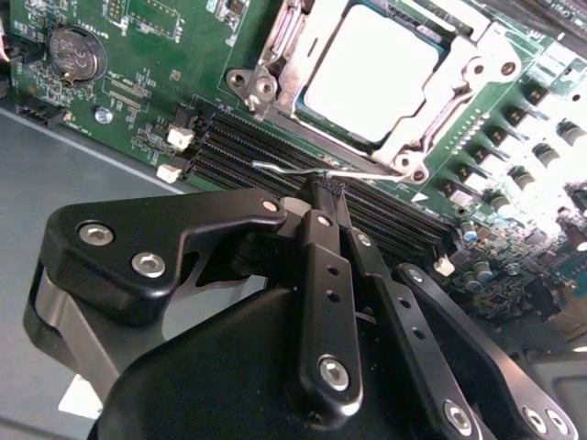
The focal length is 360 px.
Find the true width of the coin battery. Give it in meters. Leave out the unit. 0.023
